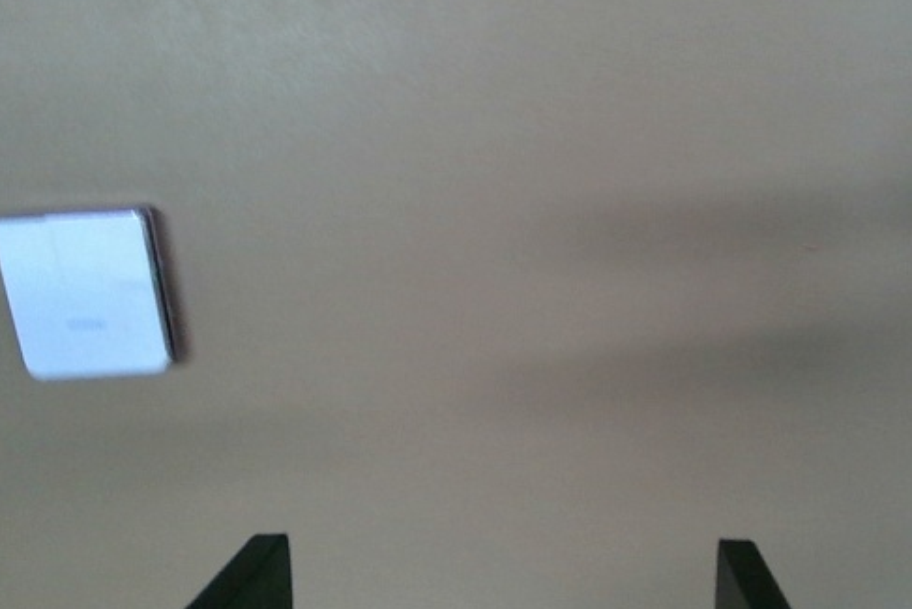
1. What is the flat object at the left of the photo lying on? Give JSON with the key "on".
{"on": "a plain greyish-brown surface"}
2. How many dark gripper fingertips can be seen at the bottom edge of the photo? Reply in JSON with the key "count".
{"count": 2}
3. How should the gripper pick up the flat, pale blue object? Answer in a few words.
Gently, by its opposite edges
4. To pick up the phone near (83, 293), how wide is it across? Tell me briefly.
Just about 0.082 meters.
